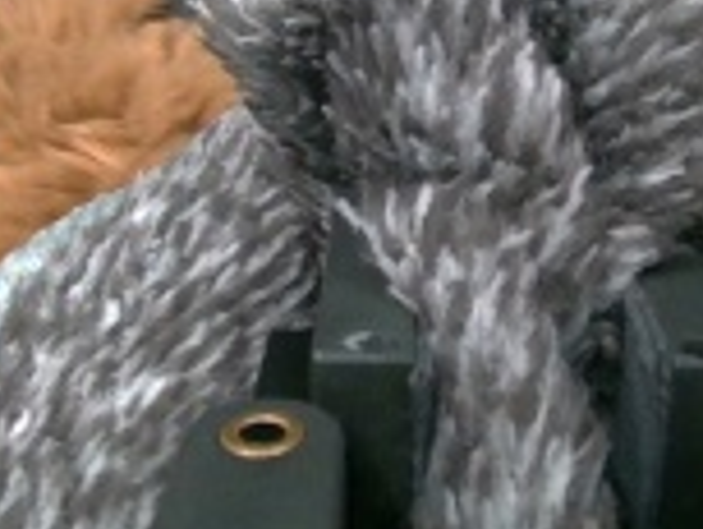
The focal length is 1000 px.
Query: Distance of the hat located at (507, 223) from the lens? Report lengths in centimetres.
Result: 8.8 centimetres
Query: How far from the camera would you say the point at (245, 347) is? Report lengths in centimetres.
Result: 10.0 centimetres
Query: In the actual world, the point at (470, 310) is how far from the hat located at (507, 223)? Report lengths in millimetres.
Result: 9 millimetres
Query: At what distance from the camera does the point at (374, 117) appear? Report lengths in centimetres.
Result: 9.1 centimetres
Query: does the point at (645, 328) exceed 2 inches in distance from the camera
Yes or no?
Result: yes
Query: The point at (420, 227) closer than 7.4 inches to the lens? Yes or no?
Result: yes
